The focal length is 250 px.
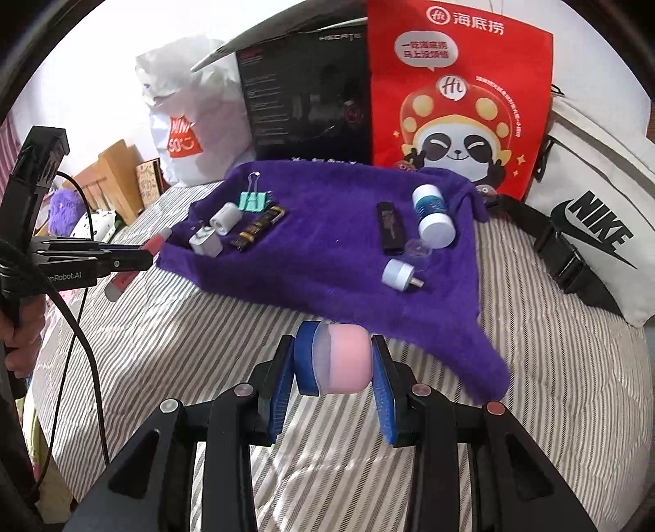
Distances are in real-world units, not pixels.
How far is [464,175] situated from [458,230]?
0.336 ft

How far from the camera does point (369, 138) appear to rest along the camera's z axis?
0.32 meters

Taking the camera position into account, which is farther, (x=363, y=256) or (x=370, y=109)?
(x=370, y=109)

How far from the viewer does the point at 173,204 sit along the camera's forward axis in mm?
390

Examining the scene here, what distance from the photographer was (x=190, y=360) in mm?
191

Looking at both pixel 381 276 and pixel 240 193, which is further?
pixel 240 193

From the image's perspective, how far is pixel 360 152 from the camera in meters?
0.34

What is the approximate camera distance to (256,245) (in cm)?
27.2

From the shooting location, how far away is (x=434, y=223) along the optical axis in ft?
0.72

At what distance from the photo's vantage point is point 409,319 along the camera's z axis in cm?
16.2

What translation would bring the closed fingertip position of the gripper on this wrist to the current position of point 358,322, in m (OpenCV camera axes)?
(0.019, -0.003, 0.060)

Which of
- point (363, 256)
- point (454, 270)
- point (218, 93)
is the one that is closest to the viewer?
point (454, 270)

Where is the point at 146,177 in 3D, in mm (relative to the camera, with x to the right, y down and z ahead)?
(-636, -345, 637)

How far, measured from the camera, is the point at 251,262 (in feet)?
0.84

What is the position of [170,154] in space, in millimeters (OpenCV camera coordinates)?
(-295, -225, 349)

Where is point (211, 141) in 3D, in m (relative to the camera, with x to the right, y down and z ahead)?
(-0.200, -0.226, 0.338)

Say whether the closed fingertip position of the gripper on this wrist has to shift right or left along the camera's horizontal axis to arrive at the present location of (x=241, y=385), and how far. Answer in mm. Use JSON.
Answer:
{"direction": "left", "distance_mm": 33}

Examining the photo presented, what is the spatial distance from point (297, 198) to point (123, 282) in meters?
0.24

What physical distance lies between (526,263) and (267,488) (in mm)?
327

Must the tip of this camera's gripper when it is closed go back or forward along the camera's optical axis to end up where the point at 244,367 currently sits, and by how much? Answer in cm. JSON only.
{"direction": "forward", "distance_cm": 5.6}

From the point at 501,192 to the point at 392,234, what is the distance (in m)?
0.19

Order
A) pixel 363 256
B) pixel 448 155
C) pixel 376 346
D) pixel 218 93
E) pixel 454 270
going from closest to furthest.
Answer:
pixel 376 346, pixel 454 270, pixel 363 256, pixel 448 155, pixel 218 93

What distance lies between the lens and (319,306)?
0.635ft

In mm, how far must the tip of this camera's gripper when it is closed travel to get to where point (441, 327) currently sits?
76

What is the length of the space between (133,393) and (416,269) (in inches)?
11.78

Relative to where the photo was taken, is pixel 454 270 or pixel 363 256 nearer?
pixel 454 270

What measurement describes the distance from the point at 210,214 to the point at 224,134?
0.16 metres
